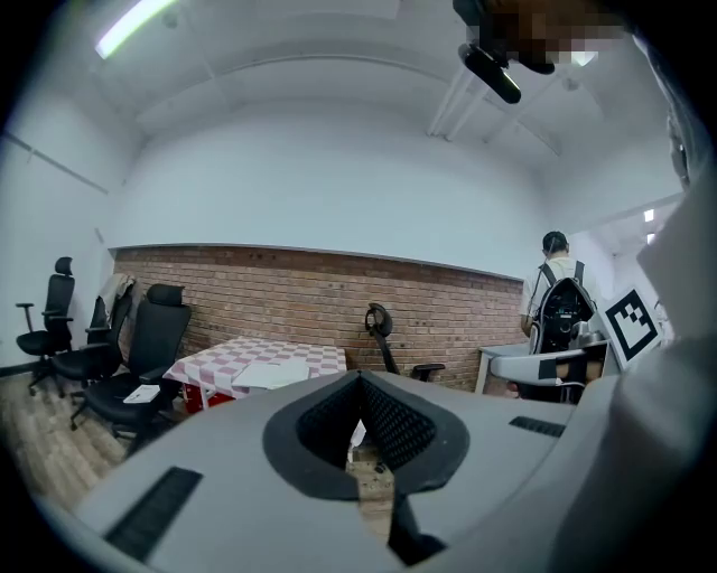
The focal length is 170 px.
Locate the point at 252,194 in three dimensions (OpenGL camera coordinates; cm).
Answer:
(-78.6, 70.8, -105.8)

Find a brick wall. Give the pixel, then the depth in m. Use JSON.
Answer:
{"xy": [335, 301], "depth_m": 1.213}

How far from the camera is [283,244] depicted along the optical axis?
1069 mm

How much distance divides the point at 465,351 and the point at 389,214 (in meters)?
1.330

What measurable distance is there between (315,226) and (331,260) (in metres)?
0.267

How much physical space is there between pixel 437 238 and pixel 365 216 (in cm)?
56.8

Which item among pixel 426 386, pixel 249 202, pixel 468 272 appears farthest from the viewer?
pixel 468 272

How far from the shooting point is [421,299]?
50.48 inches

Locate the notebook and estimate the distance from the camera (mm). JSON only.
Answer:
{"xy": [269, 373], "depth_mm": 654}

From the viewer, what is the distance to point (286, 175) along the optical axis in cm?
109.0

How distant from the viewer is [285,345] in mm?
1084

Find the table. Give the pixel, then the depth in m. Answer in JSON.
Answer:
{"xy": [230, 362], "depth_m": 0.670}

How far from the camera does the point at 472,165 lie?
129.2cm

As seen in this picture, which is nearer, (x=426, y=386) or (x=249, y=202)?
(x=426, y=386)

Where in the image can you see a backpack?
(558, 301)

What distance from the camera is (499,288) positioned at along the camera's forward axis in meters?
1.373

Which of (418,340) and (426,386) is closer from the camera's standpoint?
(426,386)

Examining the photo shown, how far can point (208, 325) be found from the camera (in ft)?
3.580

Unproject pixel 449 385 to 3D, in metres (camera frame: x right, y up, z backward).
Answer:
(0.818, -0.865, -1.270)

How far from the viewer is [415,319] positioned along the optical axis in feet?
4.157

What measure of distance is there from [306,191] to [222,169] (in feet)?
2.775
